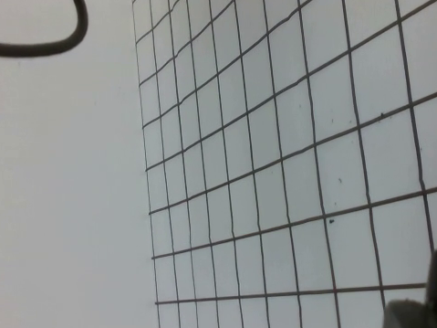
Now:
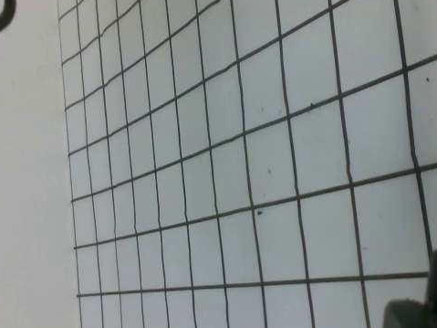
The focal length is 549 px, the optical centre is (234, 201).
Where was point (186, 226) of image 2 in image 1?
[259, 235]
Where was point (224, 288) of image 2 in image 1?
[298, 295]
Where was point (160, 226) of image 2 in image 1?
[233, 235]
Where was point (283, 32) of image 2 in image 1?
[352, 45]
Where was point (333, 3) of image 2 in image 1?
[402, 15]
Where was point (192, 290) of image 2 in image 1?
[266, 297]
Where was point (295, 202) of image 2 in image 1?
[366, 210]
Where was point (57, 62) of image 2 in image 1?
[135, 83]
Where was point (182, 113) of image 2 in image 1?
[253, 127]
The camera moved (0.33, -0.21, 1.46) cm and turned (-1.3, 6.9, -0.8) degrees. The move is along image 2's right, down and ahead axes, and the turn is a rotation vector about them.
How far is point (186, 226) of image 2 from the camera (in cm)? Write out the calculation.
In image 1: (259, 235)
Lens distortion: small
Corrected for the turn = (259, 235) rotated by (1.3, -6.9, 0.8) degrees = (192, 222)
Parallax in x = 192 - 186 = 6 px, too small to triangulate
Depth: about 41.0 cm
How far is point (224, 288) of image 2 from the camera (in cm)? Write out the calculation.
In image 1: (298, 295)
Lens distortion: small
Corrected for the turn = (298, 295) rotated by (1.3, -6.9, 0.8) degrees = (230, 282)
Parallax in x = 230 - 224 = 6 px, too small to triangulate
Depth: about 37.3 cm
